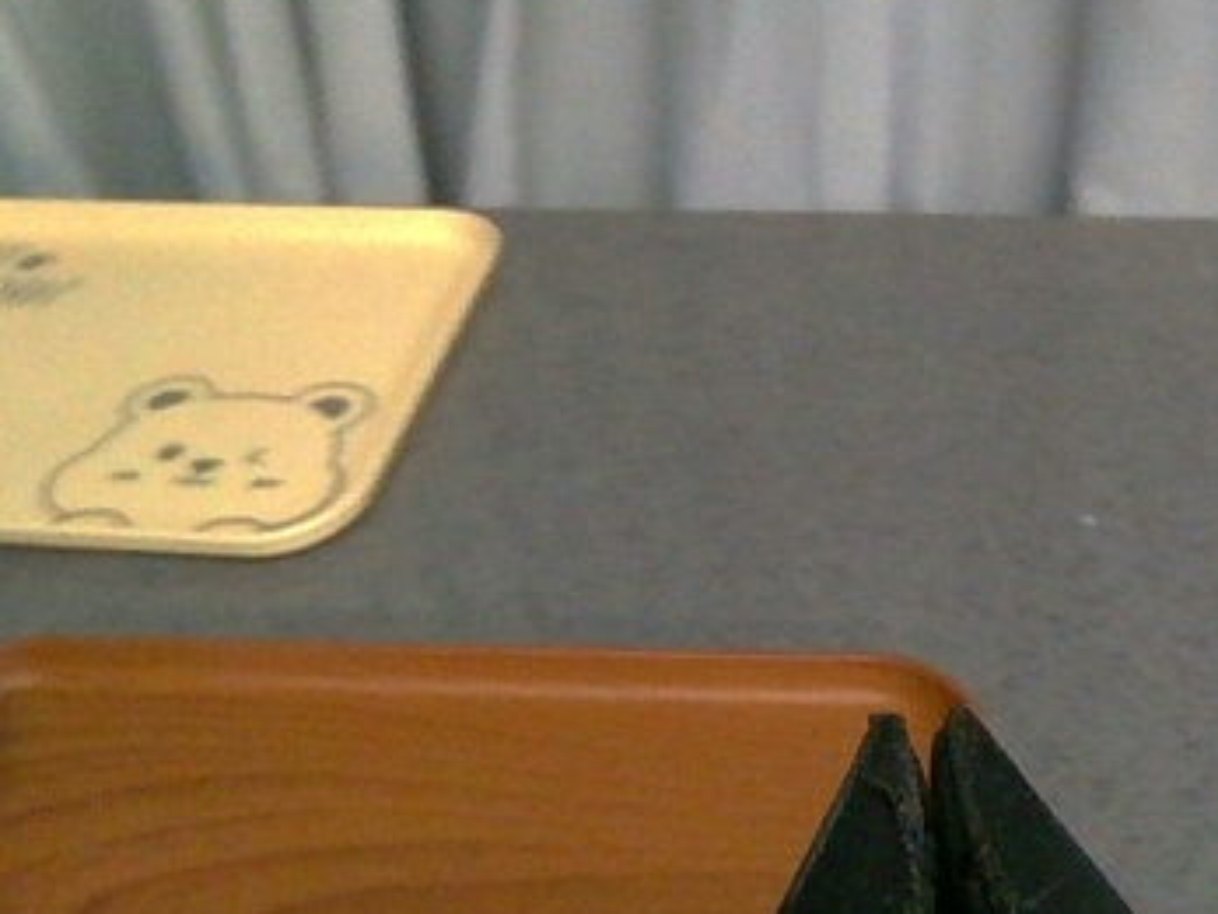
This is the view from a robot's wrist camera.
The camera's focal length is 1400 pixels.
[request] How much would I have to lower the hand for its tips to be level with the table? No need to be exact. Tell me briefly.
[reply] The fingertips are 22 cm off the table.
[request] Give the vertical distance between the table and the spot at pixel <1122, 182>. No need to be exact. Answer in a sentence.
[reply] Measured up from the table, the spot at pixel <1122, 182> is at 2 cm.
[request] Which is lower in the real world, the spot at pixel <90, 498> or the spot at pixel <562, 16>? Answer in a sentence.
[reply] Of the spot at pixel <90, 498> and the spot at pixel <562, 16>, the spot at pixel <90, 498> is lower.
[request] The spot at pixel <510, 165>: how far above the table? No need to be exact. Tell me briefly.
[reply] The spot at pixel <510, 165> is 2 cm above the table.
